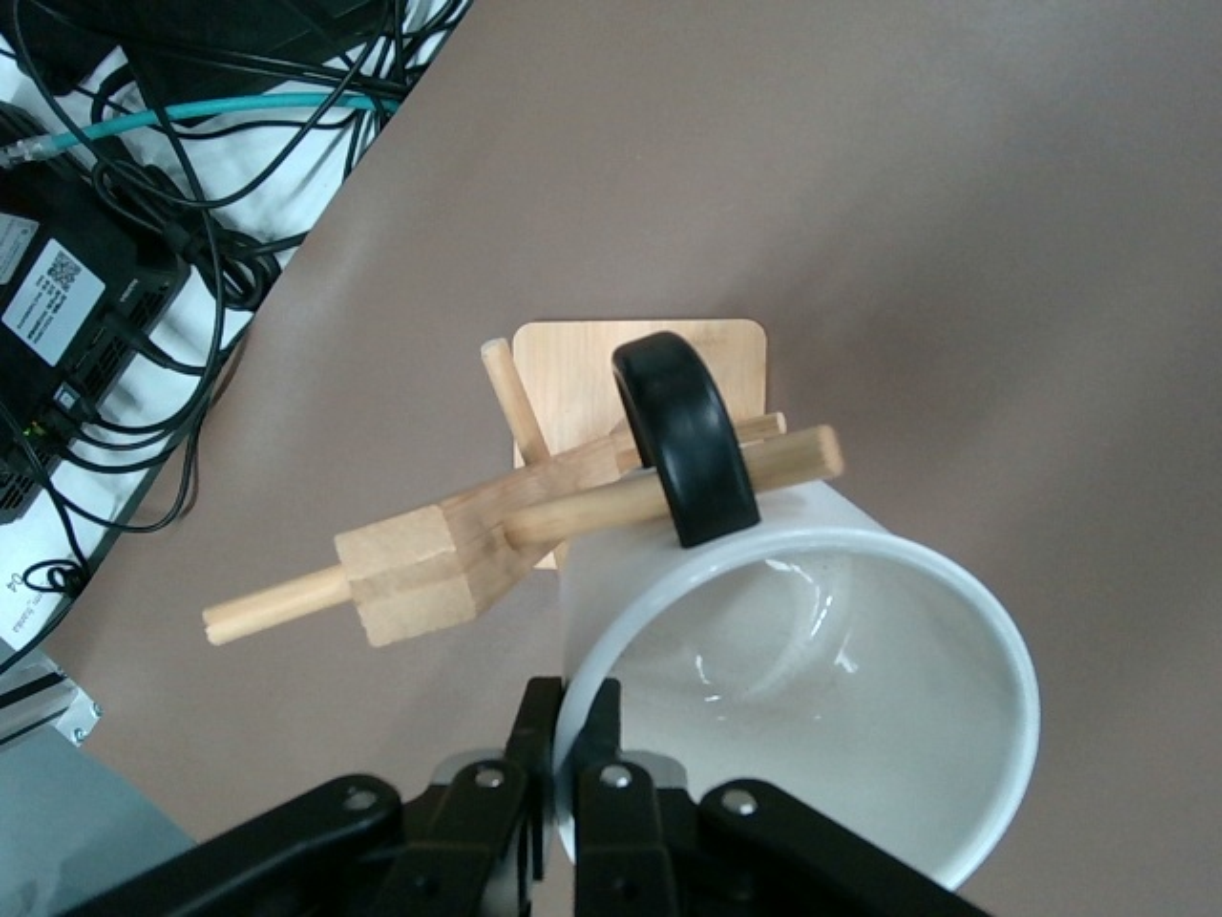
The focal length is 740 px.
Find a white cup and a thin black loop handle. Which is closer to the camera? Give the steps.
White cup: at (812, 654), depth ~ 21.9 cm
Thin black loop handle: at (680, 425), depth ~ 13.9 cm
Comparison: 13.9 < 21.9
Closer to the camera: thin black loop handle
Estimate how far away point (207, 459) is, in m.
0.537
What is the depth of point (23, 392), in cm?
50.9
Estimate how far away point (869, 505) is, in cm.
46.4
